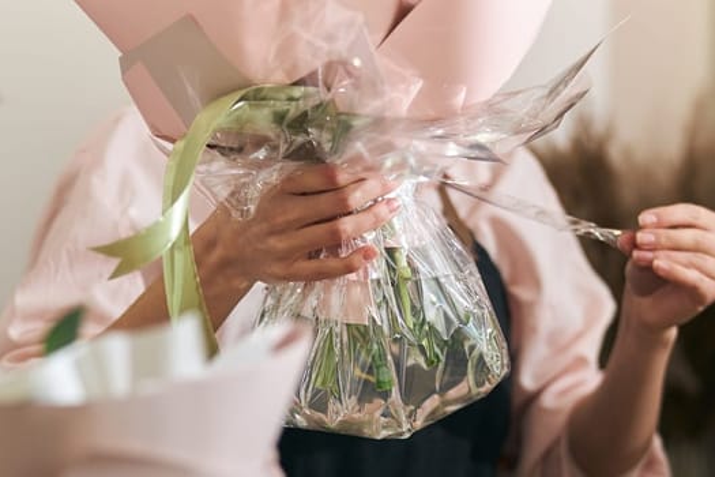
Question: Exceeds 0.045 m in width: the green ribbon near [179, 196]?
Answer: No

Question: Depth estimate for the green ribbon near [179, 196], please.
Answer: 1.93 m from the camera.

